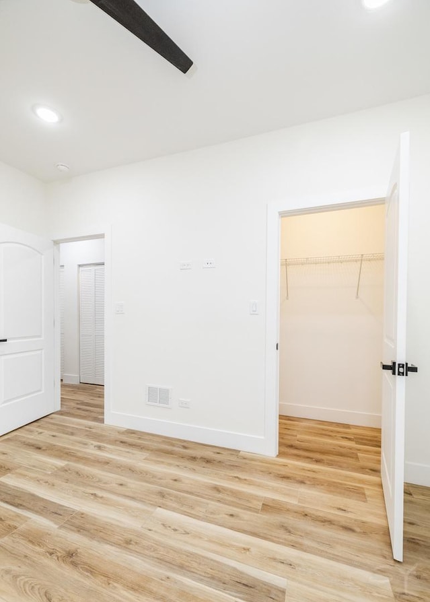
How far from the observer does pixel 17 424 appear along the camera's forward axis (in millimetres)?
2977

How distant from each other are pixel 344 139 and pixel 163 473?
2943 mm

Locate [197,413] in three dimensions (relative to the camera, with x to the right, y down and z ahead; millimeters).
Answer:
(-167, 1065, 2693)

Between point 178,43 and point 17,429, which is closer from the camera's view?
point 178,43

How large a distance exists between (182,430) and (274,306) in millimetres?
1491

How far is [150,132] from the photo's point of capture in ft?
8.15

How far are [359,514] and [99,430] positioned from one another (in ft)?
7.82

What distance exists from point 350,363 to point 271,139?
2.43m

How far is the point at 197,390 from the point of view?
270cm

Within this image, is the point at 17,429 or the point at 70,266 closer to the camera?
the point at 17,429

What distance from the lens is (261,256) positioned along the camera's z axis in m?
2.47

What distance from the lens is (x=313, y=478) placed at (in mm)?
2109

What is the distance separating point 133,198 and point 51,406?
2.62 meters

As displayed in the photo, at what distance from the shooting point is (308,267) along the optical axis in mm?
3386

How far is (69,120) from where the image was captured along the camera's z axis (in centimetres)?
232

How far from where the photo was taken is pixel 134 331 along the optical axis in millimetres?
2967

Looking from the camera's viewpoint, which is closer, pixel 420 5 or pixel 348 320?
pixel 420 5

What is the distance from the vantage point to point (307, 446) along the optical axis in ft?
8.53

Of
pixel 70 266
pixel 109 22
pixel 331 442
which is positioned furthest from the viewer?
pixel 70 266

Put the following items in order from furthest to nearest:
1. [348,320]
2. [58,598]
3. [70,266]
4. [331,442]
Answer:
1. [70,266]
2. [348,320]
3. [331,442]
4. [58,598]

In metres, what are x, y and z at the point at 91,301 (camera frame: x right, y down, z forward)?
(-2.11, 0.01, 4.83)

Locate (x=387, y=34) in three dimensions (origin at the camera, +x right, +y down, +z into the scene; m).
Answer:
(0.96, -1.48, 1.58)

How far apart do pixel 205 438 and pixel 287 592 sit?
1.45m
